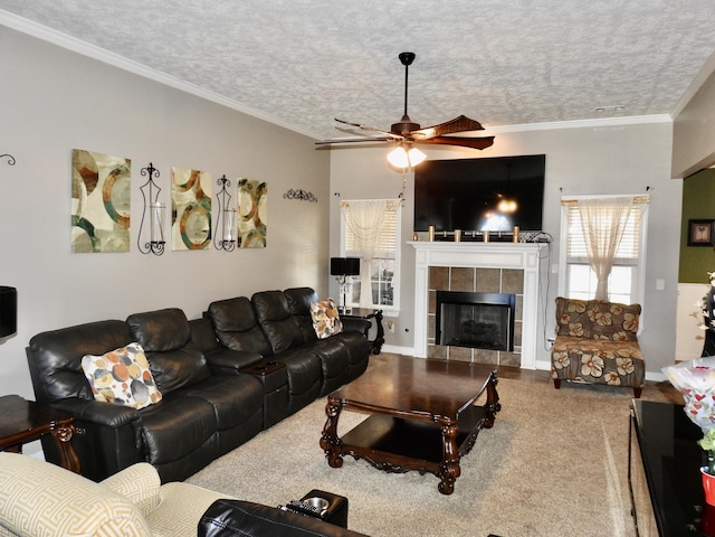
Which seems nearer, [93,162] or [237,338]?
[93,162]

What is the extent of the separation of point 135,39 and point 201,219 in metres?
1.76

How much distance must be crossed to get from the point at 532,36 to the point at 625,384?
356 centimetres

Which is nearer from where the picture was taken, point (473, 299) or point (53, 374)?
point (53, 374)

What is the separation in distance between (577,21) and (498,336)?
166 inches

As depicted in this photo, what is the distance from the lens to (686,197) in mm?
7027

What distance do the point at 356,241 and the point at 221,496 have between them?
5294 mm

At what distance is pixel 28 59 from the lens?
3.38 meters

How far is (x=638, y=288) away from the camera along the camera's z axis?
5.92 metres

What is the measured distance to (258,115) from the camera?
5.65 meters

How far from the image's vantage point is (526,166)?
247 inches

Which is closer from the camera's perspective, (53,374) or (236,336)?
(53,374)

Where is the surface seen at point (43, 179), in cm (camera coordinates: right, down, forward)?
(-216, -61, 350)

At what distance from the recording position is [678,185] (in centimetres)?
570

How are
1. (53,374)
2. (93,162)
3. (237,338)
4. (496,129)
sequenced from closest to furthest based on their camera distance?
(53,374)
(93,162)
(237,338)
(496,129)

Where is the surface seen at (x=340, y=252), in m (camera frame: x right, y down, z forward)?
(-0.25, -0.24, 7.41)

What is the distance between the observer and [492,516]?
2963mm

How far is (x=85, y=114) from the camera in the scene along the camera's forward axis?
12.4ft

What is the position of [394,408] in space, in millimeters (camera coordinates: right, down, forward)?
(252, 946, 3430)

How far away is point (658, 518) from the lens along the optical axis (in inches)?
71.1

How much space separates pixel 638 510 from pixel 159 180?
4188 millimetres

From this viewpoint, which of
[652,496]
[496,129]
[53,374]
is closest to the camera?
[652,496]

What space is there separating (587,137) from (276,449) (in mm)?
4947
